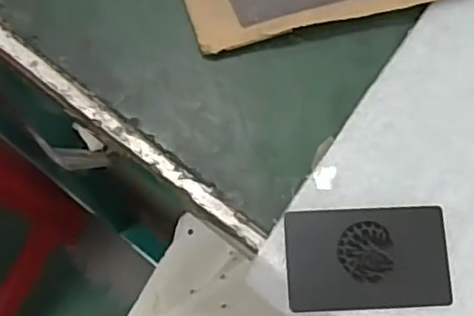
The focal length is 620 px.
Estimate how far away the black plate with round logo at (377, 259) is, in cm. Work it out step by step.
Edge pixels: (285, 261), (447, 254)
Actual span: about 8.6 cm
Span in the image = sqrt((447 - 285)^2 + (261 - 254)^2) = 162 px
Depth = focal length * actual span / span in the image = 620 * 8.6 / 162 = 32.9 cm
